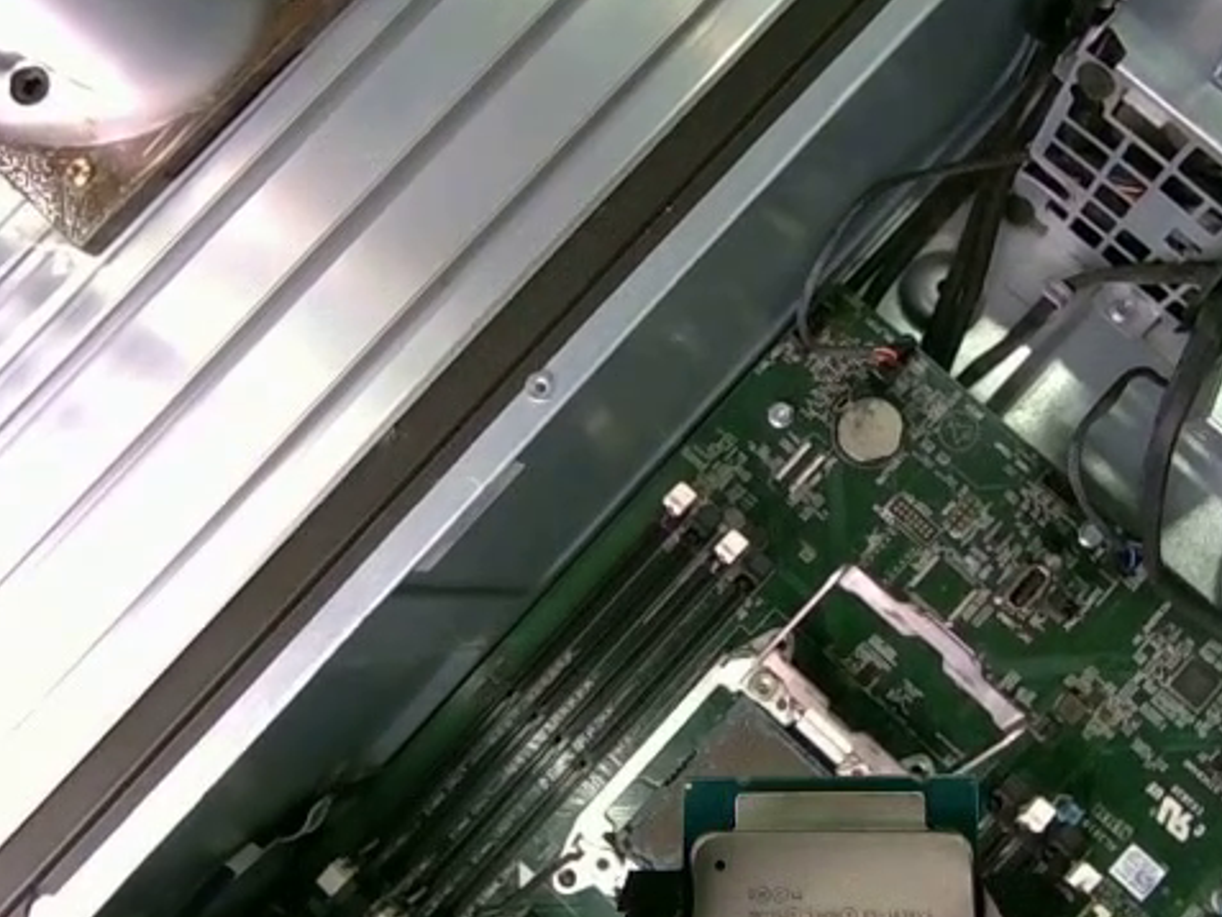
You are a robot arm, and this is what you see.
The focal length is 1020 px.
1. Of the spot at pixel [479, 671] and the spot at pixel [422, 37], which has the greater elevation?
The spot at pixel [479, 671].
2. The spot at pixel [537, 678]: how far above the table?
About 0.8 inches.
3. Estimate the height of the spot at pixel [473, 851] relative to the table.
About 0.8 inches.
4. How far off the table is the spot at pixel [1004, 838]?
About 0.8 inches.
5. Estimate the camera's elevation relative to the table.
About 12.9 inches.
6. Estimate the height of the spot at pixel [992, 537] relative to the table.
About 0.7 inches.
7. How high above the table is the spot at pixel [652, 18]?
About 0.0 inches.
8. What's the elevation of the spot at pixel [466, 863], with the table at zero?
About 0.8 inches.
